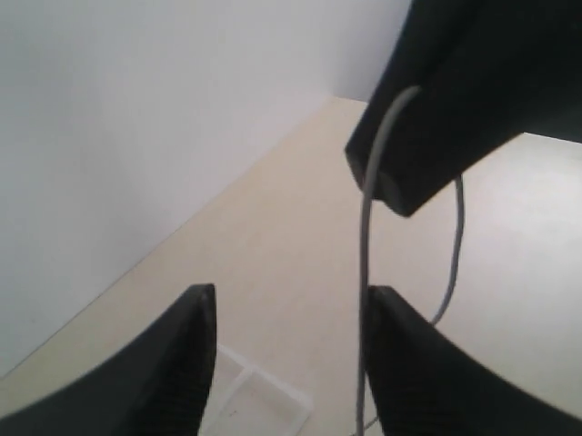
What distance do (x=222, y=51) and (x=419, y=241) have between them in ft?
1.496

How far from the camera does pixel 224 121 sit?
0.825 m

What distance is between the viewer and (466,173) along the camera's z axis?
0.825 metres

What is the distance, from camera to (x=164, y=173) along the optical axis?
74.4 cm

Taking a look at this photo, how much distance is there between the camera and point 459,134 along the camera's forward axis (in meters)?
0.085

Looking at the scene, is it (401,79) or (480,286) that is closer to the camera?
(401,79)

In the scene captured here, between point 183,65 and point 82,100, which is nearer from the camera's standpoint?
point 82,100

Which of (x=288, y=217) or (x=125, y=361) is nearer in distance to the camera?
(x=125, y=361)

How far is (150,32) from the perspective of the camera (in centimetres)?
63.9

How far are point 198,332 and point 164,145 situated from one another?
0.662 m

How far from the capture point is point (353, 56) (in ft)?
3.780

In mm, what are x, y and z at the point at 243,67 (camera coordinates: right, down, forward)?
(-84, -240, 824)

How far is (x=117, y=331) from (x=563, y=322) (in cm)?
60.0

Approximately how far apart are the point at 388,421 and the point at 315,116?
3.285 ft

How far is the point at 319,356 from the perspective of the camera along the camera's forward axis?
0.577 m

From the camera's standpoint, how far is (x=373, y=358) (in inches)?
4.33

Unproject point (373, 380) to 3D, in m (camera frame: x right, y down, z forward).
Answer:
(0.021, 0.045, 0.110)
